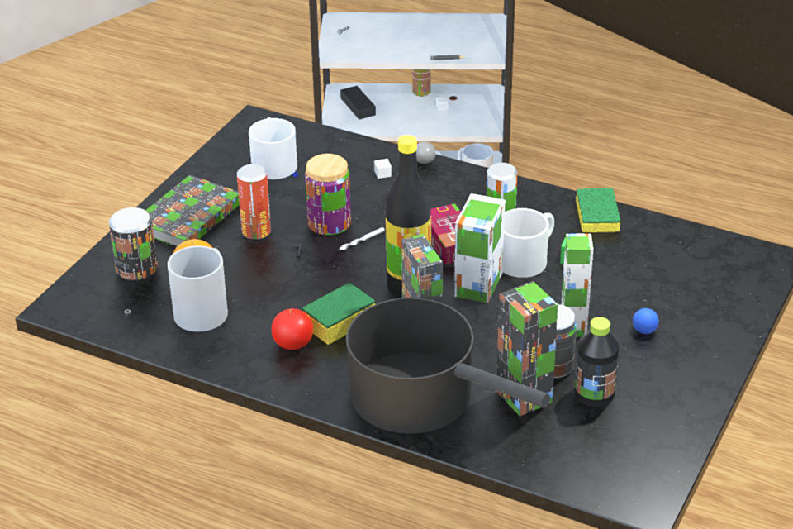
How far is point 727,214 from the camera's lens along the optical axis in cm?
457.1

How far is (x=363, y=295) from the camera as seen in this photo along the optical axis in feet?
8.996

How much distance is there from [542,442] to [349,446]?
137.6 centimetres

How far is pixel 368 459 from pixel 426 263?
1292 millimetres

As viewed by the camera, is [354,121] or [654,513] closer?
[654,513]

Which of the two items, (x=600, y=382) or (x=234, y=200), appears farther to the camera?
(x=234, y=200)

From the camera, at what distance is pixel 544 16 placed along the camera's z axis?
5508 mm

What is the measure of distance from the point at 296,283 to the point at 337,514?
978mm

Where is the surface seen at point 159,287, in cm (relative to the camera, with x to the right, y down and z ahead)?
(-41.4, 4.0, 283.4)

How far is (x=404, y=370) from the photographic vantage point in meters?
2.641

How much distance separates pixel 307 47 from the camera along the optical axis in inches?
211.03

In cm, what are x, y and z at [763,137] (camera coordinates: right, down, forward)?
(110.9, -38.3, 488.7)

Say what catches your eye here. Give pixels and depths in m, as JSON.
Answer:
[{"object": "sponge", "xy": [337, 312], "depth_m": 2.707}, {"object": "block", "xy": [382, 169], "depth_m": 3.084}]

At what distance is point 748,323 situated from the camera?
2.734 metres

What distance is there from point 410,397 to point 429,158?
0.752 meters

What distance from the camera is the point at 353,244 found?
2.919 m

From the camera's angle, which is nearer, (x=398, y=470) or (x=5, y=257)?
(x=398, y=470)

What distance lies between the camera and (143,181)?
4.740 metres
